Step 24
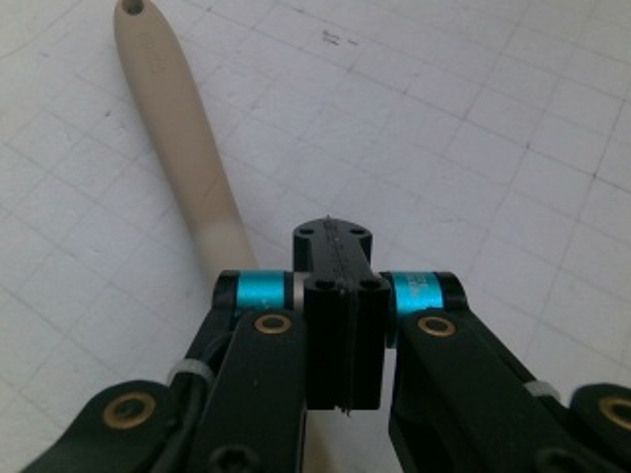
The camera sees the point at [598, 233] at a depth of 145 mm.
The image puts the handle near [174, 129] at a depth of 146 mm.
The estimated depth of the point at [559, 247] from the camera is 142 mm.
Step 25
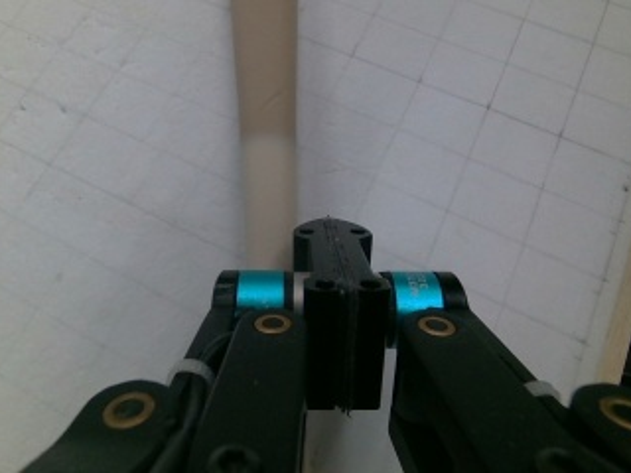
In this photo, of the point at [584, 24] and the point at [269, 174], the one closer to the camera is the point at [269, 174].
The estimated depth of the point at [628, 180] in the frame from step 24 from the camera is 154 mm.
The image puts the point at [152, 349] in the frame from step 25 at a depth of 117 mm.
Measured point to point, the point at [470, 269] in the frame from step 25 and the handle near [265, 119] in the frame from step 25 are 77 mm apart.
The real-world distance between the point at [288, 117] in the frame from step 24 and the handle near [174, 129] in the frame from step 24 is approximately 43 mm.
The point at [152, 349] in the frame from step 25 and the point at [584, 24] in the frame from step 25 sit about 177 mm from each other.
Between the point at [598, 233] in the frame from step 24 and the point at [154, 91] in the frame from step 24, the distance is 159 mm.
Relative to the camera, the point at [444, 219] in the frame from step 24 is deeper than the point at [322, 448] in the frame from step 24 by 29 mm.
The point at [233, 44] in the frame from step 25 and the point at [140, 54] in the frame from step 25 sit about 33 mm from each other.
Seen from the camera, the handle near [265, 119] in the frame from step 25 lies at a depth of 135 mm.
